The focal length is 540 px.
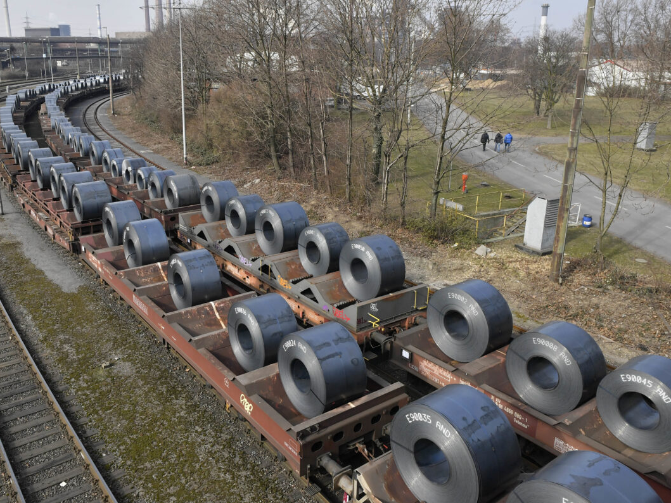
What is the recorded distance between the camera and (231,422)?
32.2 ft

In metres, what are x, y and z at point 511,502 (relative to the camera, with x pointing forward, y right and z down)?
(5.61, 1.82, 2.60)

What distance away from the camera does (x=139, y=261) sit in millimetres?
14762

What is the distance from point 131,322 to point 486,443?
10088mm

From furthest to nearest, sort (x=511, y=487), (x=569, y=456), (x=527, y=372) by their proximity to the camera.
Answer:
(x=527, y=372)
(x=511, y=487)
(x=569, y=456)

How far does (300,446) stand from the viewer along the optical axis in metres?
7.57

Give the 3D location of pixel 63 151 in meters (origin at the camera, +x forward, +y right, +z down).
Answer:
(32.96, -16.56, -6.12)

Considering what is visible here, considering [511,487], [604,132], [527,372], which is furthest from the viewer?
[604,132]

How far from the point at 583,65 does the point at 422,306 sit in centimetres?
743

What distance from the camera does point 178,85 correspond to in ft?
140

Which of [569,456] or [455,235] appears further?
[455,235]

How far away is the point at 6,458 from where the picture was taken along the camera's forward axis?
8.68 metres

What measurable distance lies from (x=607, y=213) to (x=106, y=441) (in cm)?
2140

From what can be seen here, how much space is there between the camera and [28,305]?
1460 centimetres

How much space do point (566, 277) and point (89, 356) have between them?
515 inches

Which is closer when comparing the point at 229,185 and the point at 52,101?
the point at 229,185

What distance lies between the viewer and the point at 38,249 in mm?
19150

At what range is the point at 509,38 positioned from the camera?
22.8 metres

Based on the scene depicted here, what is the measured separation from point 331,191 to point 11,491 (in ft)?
63.8

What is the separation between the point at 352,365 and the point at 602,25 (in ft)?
57.9

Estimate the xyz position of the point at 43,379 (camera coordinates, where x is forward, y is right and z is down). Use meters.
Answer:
(10.88, -5.87, 2.58)

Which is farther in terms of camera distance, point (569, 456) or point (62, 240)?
point (62, 240)

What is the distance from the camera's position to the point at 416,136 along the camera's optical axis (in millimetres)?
36753
